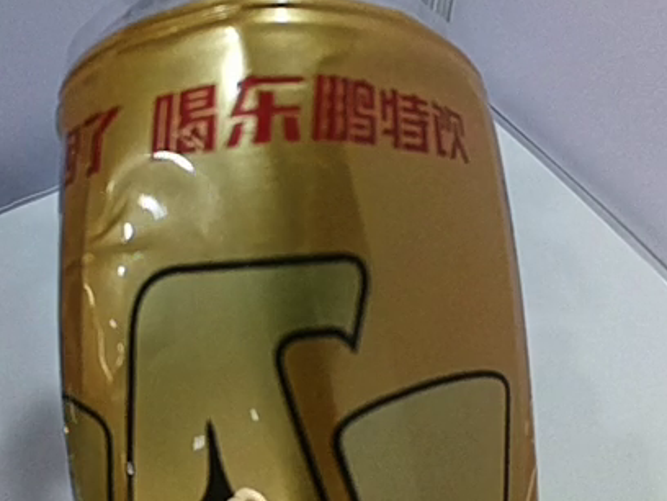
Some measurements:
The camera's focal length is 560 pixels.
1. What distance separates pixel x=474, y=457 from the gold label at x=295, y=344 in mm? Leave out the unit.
24
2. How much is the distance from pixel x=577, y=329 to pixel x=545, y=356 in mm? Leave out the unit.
46
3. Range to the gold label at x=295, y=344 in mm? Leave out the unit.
54
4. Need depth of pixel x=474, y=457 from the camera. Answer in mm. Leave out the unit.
58
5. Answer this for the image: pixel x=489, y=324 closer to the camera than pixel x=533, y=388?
Yes
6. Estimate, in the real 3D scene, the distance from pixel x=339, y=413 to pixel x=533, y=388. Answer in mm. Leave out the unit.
427
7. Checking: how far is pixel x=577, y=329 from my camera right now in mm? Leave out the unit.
473
